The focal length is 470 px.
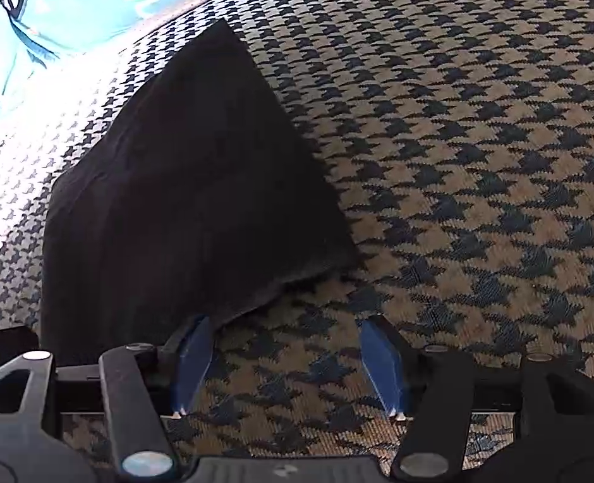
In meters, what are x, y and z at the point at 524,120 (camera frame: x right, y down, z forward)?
(0.115, -0.059, 0.213)

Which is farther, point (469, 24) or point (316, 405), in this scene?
point (469, 24)

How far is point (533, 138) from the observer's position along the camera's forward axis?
20.5 centimetres

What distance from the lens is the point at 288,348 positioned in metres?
0.20

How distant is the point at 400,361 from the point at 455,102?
193 mm

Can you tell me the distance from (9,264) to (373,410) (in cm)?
32.8

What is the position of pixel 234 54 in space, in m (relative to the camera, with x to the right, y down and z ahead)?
(-0.039, -0.116, 0.277)

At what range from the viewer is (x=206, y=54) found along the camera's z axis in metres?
0.29

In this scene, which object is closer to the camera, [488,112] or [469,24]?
[488,112]

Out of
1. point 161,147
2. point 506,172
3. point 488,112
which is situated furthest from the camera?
point 161,147

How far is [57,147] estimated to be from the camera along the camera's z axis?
432mm

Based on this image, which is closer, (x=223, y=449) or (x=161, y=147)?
(x=223, y=449)

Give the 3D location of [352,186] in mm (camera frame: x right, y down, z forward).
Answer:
(28, -27, 233)

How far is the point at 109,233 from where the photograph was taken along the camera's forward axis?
0.845 ft

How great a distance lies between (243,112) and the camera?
0.24m

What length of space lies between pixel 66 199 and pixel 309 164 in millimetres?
200

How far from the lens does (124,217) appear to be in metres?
0.26

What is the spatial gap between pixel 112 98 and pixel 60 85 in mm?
166

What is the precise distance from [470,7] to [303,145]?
7.41 inches

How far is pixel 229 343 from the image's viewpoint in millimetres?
208

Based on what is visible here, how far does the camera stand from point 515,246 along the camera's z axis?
18.2 cm

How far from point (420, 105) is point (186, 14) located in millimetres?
370

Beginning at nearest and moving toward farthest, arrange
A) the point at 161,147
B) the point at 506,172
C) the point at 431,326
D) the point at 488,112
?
the point at 431,326 < the point at 506,172 < the point at 488,112 < the point at 161,147
